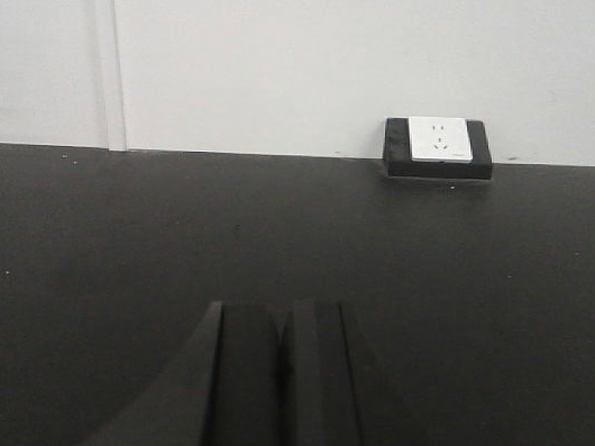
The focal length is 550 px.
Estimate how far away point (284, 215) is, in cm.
65.3
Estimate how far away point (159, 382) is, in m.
0.089
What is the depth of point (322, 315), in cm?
11.0
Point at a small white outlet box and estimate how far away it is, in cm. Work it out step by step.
Location: (437, 138)
Opposite edges: (410, 139), (469, 139)
Apparent size = 469 - 410 = 59 px
True size: about 8.6 cm
Depth = focal length * true size / apparent size = 550 * 8.6 / 59 = 80.2 cm
